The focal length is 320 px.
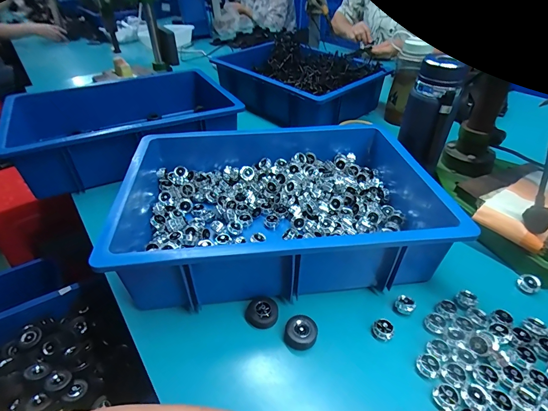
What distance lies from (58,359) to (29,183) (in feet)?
1.46

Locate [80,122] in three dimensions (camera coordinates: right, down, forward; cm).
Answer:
(-55.3, -23.6, 90.6)

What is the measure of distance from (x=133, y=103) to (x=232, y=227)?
31.33 inches

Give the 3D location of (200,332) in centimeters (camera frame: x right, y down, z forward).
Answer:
(-9.4, 16.2, 40.7)

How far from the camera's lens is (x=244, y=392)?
1.144ft

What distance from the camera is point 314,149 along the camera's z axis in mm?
654

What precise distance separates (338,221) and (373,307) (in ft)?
0.47

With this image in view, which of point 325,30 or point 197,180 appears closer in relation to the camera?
point 197,180

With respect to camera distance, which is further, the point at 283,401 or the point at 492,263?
the point at 492,263

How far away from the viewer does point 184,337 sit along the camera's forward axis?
0.40 metres

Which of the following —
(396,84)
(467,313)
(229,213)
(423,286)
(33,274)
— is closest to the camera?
(467,313)

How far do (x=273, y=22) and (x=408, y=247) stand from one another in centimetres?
250.8

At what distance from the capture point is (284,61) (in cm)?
99.7

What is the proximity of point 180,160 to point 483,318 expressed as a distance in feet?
1.87

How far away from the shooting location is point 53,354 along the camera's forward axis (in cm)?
55.8

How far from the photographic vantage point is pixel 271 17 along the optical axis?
2446 millimetres

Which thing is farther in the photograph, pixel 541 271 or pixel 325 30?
pixel 325 30

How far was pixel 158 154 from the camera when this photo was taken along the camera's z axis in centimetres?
62.0

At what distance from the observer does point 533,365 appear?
356 millimetres

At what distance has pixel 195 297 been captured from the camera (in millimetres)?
402

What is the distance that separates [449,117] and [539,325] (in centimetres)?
33.2

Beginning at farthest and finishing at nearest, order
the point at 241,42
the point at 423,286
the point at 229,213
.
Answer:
the point at 241,42, the point at 229,213, the point at 423,286

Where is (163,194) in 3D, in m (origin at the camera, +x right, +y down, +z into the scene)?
(-0.196, -0.019, 0.567)
